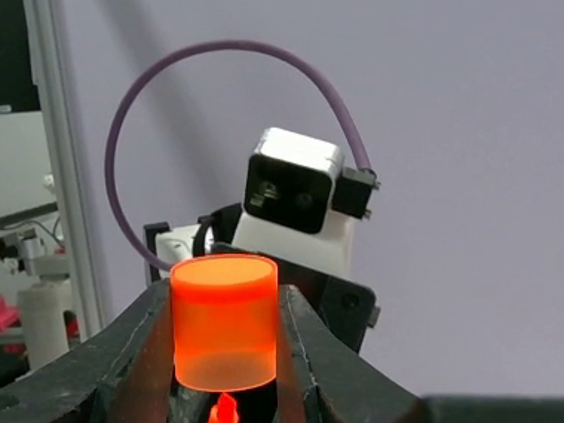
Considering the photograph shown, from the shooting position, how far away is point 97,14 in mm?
778

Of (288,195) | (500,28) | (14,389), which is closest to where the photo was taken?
(14,389)

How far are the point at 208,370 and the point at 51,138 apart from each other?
75.2 cm

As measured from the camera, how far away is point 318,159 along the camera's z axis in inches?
10.81

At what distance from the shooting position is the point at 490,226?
2.528 ft

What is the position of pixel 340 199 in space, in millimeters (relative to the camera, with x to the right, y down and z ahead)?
(27, -6, 278)

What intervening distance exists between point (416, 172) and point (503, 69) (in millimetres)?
163

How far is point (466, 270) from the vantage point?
0.784 meters

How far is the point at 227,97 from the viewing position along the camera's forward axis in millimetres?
768

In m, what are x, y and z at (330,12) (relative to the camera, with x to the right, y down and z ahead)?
(0.060, -0.250, 0.742)

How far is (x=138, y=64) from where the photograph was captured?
0.779m

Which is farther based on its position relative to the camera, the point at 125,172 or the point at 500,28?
the point at 125,172

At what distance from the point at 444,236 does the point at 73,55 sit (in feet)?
1.836

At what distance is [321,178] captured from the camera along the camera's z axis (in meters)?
0.271

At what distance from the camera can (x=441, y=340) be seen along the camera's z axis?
0.804 m

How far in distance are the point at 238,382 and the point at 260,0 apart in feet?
2.257

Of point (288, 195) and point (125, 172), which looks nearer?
point (288, 195)

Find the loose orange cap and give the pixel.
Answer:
[223,321]
